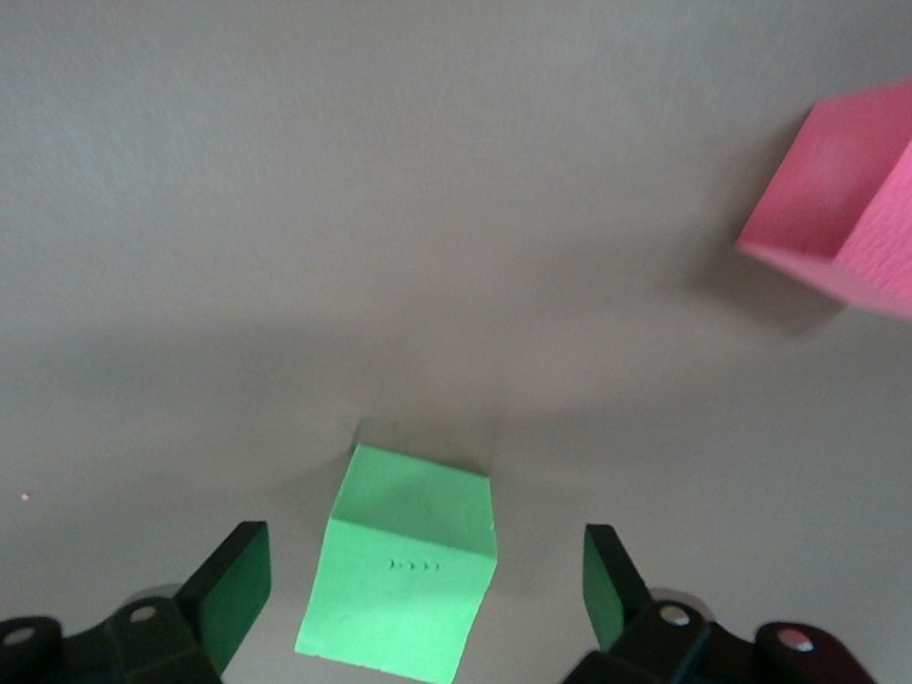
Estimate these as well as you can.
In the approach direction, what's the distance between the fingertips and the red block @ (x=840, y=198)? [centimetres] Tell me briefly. Close to 2.0 centimetres.
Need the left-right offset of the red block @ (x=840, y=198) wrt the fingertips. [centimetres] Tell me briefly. Approximately 13.2 centimetres right.
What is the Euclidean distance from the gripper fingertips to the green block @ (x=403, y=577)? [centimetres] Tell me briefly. Something like 3.8 centimetres.
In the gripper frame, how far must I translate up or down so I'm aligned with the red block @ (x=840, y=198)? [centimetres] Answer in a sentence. It's 10.9 centimetres up.
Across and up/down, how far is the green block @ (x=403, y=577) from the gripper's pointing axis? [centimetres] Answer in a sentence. It's 1.0 centimetres left and 2.2 centimetres down.
